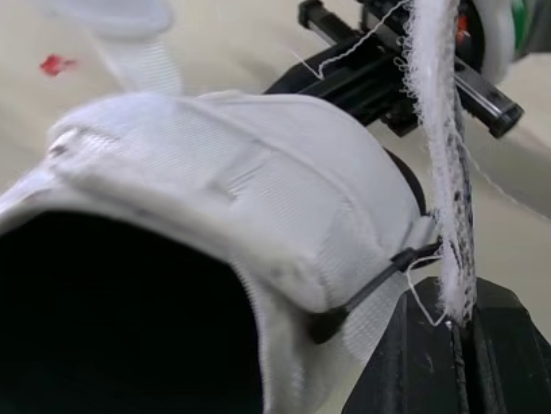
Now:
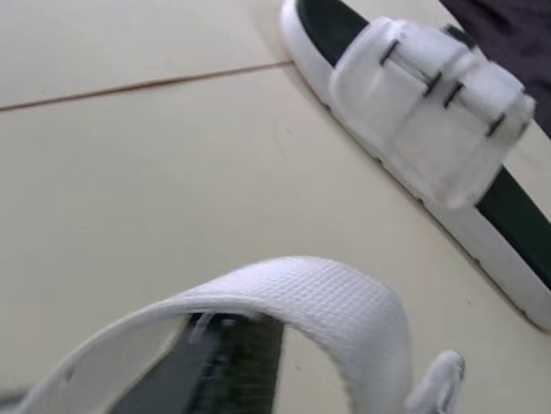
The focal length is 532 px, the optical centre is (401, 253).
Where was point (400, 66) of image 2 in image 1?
out of view
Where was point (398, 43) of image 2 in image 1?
out of view
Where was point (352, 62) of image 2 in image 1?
out of view
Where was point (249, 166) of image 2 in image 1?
out of view
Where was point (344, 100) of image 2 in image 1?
out of view
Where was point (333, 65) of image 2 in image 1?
out of view
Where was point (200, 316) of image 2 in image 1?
on the gripper
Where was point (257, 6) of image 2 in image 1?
out of view
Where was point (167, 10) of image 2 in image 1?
out of view
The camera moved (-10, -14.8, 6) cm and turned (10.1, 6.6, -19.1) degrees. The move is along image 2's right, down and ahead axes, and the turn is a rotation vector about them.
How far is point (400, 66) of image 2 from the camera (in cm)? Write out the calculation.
Match in image 1: out of view, so can't triangulate
Depth ≈ 26.3 cm
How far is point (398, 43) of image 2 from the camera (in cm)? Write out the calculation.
Match in image 1: out of view, so can't triangulate
Depth ≈ 26.8 cm
